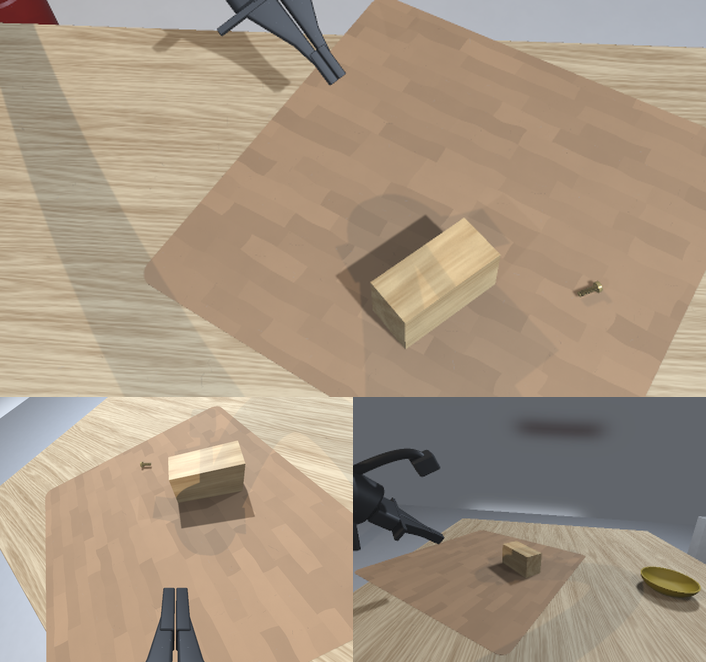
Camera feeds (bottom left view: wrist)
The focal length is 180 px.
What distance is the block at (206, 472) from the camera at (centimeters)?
23.0 cm from the camera.
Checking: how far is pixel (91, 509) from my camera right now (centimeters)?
It's about 32.3 cm away.
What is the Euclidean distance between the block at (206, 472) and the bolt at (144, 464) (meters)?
roughly 0.150 m
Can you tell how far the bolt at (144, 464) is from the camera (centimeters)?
33.5 cm from the camera.
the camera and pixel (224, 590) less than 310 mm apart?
Yes.
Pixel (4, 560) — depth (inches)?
Close to 58.8 in.
